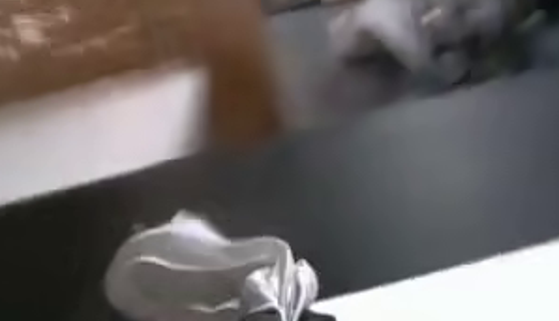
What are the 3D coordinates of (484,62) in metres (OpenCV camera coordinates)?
(0.841, -0.398, 2.562)

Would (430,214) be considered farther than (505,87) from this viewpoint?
No

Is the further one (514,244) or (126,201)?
(126,201)

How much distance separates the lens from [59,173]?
0.723 meters

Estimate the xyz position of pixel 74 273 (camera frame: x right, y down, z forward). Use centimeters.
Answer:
(-16.0, 8.8, 47.4)

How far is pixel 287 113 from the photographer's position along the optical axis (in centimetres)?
111.1

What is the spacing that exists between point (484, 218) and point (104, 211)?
1.124ft

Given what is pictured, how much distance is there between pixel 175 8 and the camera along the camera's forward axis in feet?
4.020

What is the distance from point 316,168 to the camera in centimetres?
54.3

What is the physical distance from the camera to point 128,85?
1.097m

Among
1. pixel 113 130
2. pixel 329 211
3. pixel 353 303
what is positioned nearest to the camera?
pixel 353 303

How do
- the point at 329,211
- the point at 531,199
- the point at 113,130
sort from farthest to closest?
the point at 113,130 > the point at 329,211 > the point at 531,199

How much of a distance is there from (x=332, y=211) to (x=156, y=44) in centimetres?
95.2

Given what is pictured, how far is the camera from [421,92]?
10.275 ft

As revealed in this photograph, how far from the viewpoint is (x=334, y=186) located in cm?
49.9

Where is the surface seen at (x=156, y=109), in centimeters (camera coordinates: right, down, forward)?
(-17.7, -7.2, 88.5)

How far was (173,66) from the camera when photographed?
1146 millimetres

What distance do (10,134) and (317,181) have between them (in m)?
0.643

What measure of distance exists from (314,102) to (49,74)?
2240mm

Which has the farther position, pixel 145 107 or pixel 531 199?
pixel 145 107

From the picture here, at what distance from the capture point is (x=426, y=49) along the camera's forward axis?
132.94 inches

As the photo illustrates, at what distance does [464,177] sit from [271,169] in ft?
0.581

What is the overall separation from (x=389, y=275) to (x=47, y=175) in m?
0.493
